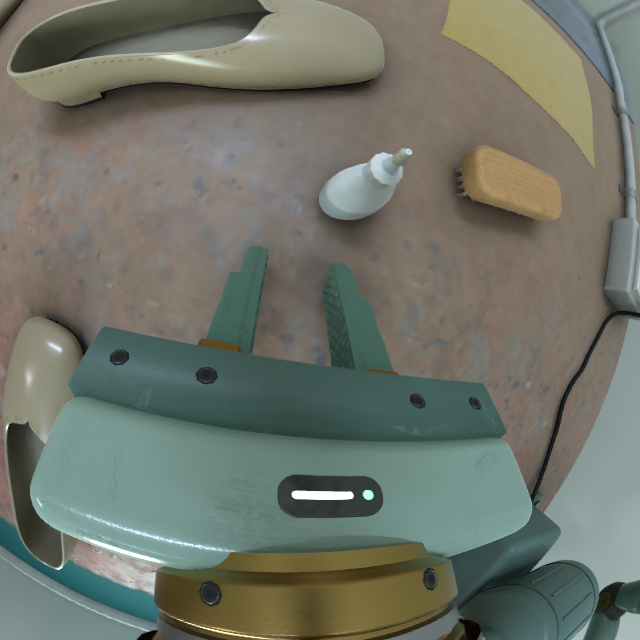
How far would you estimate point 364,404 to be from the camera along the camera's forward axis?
63 millimetres

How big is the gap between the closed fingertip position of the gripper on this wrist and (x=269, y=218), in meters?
0.04

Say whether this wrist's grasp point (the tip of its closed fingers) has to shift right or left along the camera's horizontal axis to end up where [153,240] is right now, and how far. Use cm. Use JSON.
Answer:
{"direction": "left", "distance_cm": 8.4}

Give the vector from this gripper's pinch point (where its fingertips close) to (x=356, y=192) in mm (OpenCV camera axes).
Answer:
(28, -30, -32)

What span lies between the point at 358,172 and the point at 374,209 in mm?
29

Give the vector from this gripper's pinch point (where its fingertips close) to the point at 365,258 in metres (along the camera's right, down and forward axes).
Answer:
(0.039, -0.011, 0.019)

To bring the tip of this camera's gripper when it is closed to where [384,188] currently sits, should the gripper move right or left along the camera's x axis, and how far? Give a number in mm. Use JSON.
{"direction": "right", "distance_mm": 39}

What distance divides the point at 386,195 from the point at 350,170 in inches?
0.78

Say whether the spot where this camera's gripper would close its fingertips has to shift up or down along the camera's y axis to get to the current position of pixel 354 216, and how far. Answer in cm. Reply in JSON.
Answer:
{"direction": "up", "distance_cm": 2.8}

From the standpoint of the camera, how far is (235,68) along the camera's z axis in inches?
4.43

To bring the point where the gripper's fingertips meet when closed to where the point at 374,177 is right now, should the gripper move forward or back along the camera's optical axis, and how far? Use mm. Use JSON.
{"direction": "back", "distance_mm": 48}

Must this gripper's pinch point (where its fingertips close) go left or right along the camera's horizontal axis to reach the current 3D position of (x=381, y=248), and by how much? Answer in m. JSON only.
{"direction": "right", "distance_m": 0.049}

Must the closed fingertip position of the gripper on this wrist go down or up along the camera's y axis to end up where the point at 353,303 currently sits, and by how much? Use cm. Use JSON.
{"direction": "down", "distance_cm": 1.9}

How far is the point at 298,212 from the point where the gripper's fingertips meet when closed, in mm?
37

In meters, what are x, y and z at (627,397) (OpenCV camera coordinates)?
(1.053, 0.265, 0.569)

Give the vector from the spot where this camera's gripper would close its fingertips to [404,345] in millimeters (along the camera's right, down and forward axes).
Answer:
(67, 42, 33)

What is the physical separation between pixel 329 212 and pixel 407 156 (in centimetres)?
6.7

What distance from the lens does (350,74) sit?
132mm

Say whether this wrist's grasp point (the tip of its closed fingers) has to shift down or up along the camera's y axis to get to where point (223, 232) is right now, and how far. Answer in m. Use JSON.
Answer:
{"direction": "up", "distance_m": 0.023}

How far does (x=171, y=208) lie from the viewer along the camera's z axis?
14.4cm
